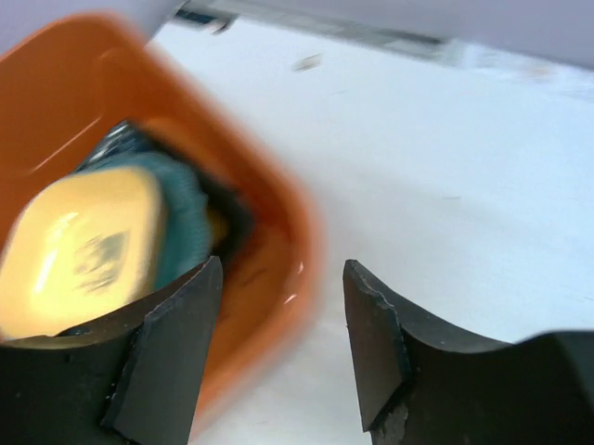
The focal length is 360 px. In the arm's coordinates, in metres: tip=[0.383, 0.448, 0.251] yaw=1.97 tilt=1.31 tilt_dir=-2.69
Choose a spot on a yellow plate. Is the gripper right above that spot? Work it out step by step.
Yellow plate: at (81, 252)
Where the gripper would land: (308, 301)
Offset right in the picture ≈ -0.199 m
Offset up in the picture ≈ 0.058 m
Picture right, in the arm's axes = (cos(yaw), sin(yaw)) = (cos(1.97), sin(1.97)) = (-0.389, 0.921)
Picture up, in the arm's axes = (-sin(yaw), cos(yaw)) = (-0.921, -0.389)
Move = offset right * picture right + offset up * picture up = -0.199 * (-0.389, 0.921) + 0.058 * (-0.921, -0.389) = (0.024, -0.206) m
Goal = tip + move = (0.383, 0.448) + (0.024, -0.206) = (0.407, 0.242) m
Distance to move = sqrt(0.024^2 + (-0.206)^2) = 0.207 m
Lined up (within 0.02 m)? 0.207 >= 0.02, so no
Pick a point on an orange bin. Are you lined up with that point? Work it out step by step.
Orange bin: at (85, 74)
Where the gripper would land: (308, 301)
Offset right in the picture ≈ -0.250 m
Offset up in the picture ≈ 0.265 m
Picture right, in the arm's axes = (cos(yaw), sin(yaw)) = (cos(1.97), sin(1.97)) = (-0.389, 0.921)
Picture up, in the arm's axes = (-sin(yaw), cos(yaw)) = (-0.921, -0.389)
Move = offset right * picture right + offset up * picture up = -0.250 * (-0.389, 0.921) + 0.265 * (-0.921, -0.389) = (-0.147, -0.333) m
Goal = tip + move = (0.383, 0.448) + (-0.147, -0.333) = (0.236, 0.115) m
Distance to move = sqrt((-0.147)^2 + (-0.333)^2) = 0.364 m
Lined up (within 0.02 m)? 0.364 >= 0.02, so no
